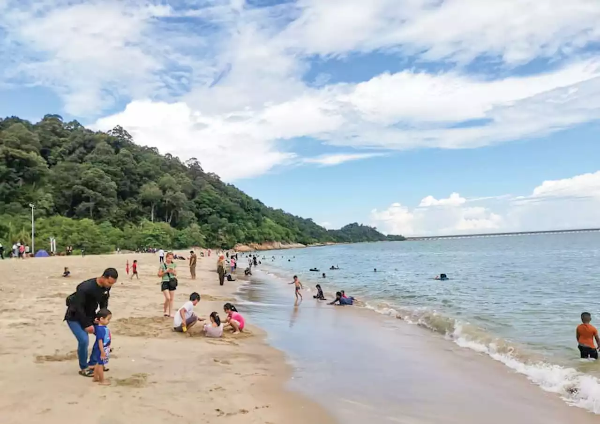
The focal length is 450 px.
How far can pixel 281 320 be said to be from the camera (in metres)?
14.1

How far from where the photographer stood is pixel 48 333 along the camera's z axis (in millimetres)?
8875

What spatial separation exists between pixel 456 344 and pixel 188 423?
8283mm

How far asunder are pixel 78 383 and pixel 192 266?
21285 millimetres

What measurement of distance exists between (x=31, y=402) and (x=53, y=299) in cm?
925

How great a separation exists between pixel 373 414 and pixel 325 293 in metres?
18.5

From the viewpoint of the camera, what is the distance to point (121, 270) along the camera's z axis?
30.3 metres

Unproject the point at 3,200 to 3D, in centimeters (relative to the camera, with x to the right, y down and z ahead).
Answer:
(-4386, -177, 6725)

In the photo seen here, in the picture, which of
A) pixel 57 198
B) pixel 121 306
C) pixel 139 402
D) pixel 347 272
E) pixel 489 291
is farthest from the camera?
pixel 57 198

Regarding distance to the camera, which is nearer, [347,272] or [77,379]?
[77,379]

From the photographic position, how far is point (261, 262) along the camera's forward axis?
65.4 meters

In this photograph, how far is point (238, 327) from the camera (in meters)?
10.9

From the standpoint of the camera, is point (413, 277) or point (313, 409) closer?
point (313, 409)

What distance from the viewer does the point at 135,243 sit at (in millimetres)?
71938

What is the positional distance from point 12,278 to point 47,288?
4435mm

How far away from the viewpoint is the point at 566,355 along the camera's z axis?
10336 millimetres

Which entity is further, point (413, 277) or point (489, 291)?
point (413, 277)

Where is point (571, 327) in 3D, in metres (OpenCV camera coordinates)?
(8.36, 3.56, 13.98)

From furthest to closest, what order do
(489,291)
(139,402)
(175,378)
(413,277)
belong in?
(413,277) → (489,291) → (175,378) → (139,402)

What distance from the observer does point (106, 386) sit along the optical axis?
19.5 ft

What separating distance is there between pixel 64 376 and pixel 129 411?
1.66 m

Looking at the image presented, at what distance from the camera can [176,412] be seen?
17.5ft

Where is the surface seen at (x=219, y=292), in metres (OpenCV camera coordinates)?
(-3.73, 3.73, 21.03)
